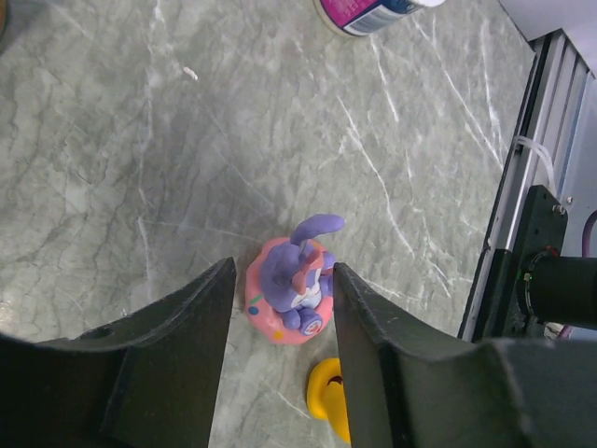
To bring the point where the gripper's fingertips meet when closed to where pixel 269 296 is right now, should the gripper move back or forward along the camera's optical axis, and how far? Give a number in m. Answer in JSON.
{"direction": "forward", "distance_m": 0.032}

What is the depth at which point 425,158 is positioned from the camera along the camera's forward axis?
0.29 m

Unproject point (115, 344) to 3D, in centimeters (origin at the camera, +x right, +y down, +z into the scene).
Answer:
(-3.3, 2.1, 6.5)

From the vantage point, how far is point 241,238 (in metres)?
0.21

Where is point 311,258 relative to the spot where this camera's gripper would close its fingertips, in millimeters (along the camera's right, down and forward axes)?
(12, -3, 15)

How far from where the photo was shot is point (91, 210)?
172 millimetres

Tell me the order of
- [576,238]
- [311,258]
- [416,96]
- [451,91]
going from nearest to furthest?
[311,258] → [416,96] → [451,91] → [576,238]

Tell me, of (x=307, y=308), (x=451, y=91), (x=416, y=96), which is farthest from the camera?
(x=451, y=91)

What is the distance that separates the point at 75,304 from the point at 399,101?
251 mm

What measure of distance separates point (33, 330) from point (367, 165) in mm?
214

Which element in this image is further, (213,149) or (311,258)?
(213,149)

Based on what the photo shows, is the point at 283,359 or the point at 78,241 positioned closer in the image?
the point at 78,241

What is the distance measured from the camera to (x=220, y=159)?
20.5 centimetres

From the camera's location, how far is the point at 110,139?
0.579ft

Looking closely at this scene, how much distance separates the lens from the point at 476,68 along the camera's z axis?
332 mm

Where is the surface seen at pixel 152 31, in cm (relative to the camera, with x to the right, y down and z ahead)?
(-7.5, -10.1, 18.8)

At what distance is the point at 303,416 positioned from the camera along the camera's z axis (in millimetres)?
228

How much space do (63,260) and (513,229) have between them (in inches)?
14.64

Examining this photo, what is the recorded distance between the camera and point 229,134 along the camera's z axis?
0.21 meters

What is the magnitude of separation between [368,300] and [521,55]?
0.40 metres

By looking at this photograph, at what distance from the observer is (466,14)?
0.33 meters

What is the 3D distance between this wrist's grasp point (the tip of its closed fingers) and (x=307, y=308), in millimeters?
48

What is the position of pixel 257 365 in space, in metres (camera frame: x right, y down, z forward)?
(-0.023, 0.081, 0.213)

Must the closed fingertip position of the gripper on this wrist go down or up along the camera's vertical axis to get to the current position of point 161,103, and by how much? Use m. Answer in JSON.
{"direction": "up", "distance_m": 0.082}

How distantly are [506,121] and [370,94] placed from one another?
0.18 metres

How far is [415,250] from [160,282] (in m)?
0.19

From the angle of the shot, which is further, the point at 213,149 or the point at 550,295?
the point at 550,295
